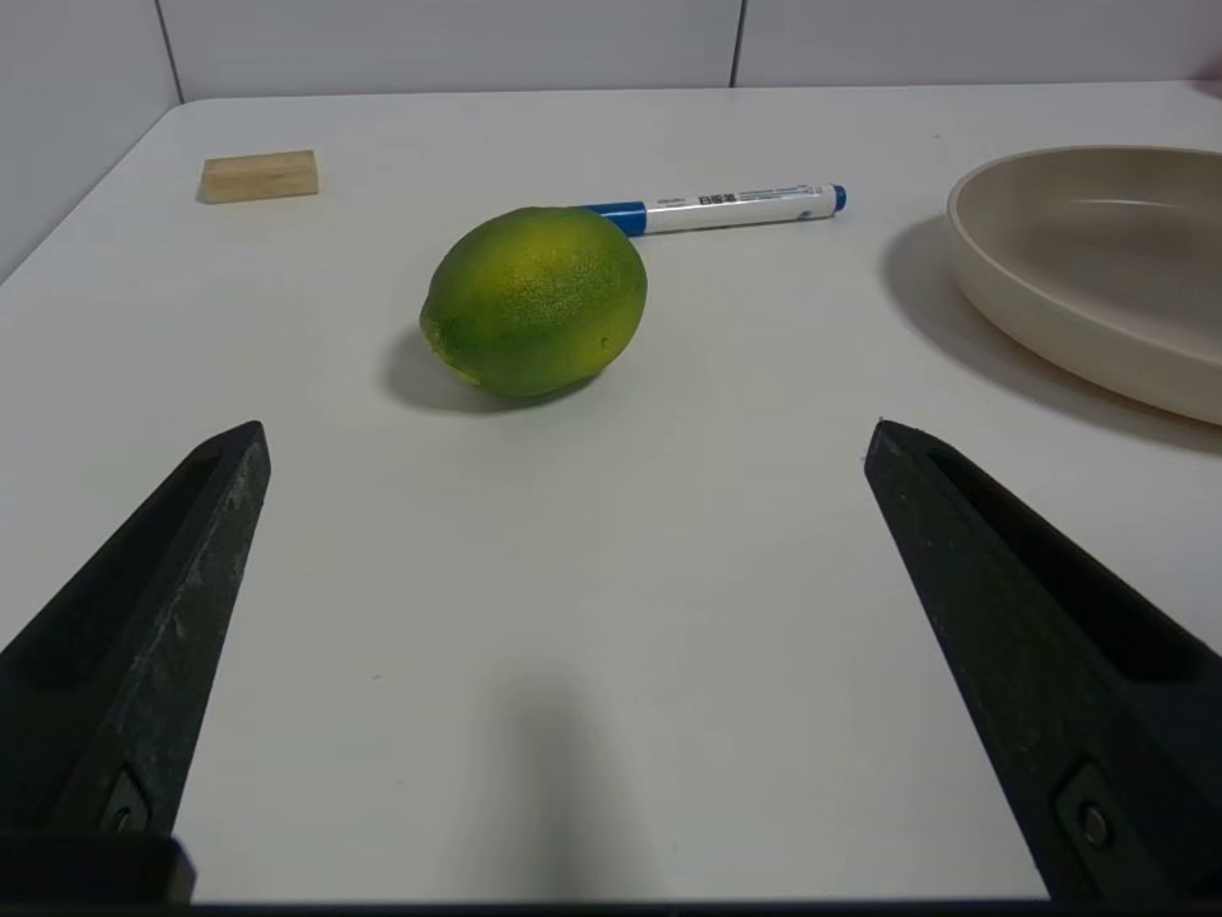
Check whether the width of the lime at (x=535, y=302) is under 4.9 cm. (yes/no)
no
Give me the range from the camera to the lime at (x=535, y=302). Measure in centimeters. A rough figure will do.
29
